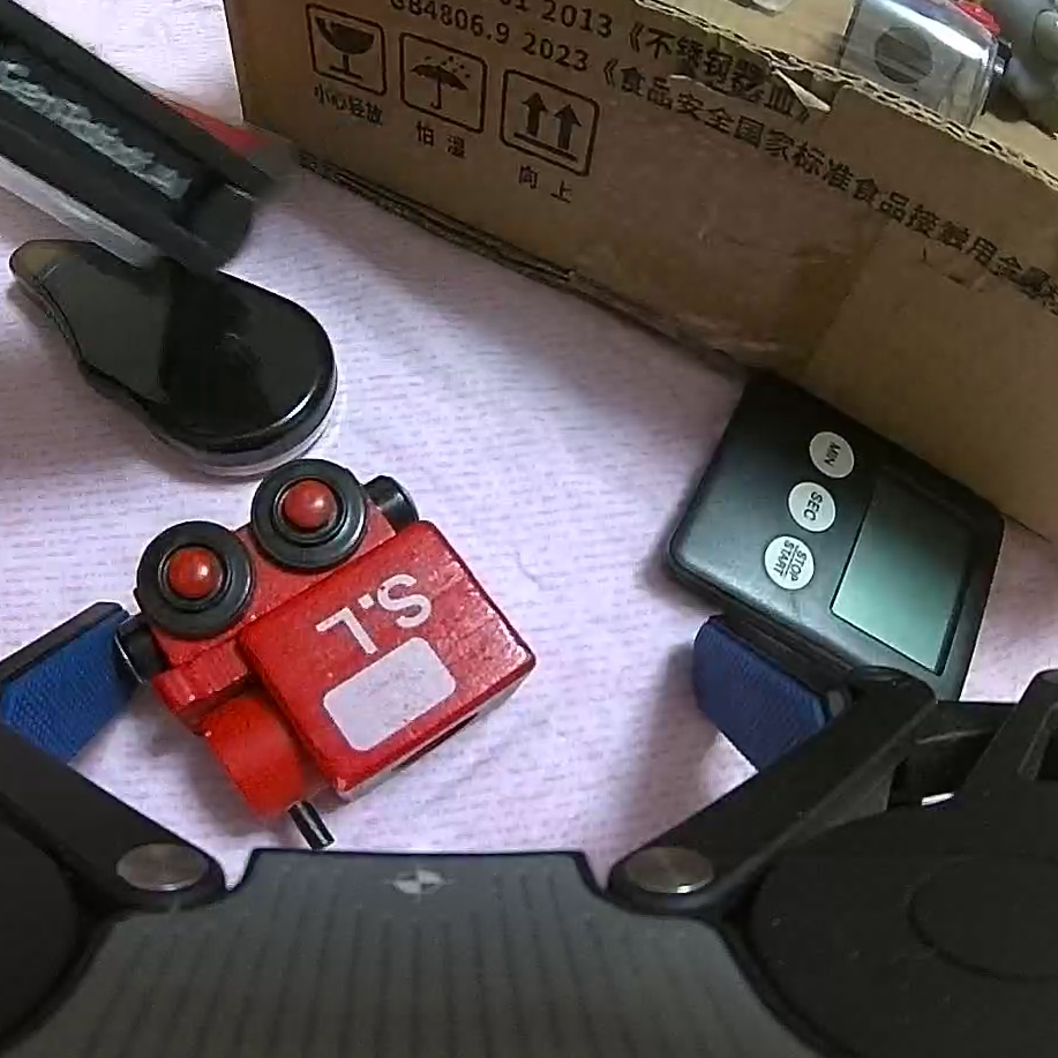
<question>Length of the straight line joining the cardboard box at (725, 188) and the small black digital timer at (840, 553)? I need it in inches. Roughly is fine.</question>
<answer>Around 3 in.</answer>
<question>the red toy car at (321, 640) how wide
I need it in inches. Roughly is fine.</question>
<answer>Around 2 in.</answer>
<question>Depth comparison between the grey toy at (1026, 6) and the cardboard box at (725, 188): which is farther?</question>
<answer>The grey toy.</answer>
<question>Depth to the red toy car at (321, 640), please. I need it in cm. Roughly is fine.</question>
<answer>Around 11 cm.</answer>
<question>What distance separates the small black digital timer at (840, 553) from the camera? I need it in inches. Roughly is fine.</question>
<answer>Around 6 in.</answer>
